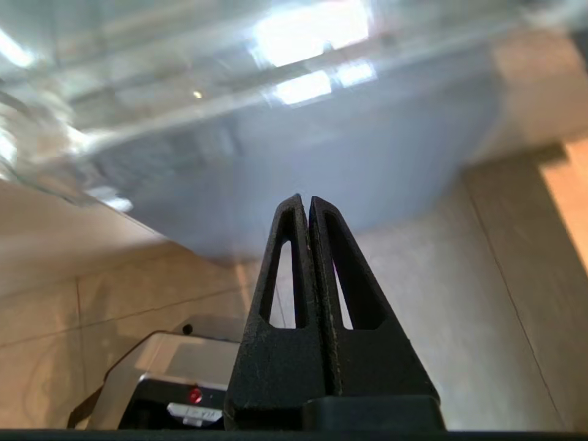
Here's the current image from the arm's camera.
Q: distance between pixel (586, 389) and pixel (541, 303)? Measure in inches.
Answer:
8.6 inches
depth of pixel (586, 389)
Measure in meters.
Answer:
0.991 meters
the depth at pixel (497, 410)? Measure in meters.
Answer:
1.000 meters
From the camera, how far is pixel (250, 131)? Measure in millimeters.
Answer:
450 millimeters
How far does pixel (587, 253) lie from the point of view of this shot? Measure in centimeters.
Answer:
107.2 centimeters
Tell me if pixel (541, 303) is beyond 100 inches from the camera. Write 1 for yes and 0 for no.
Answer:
0
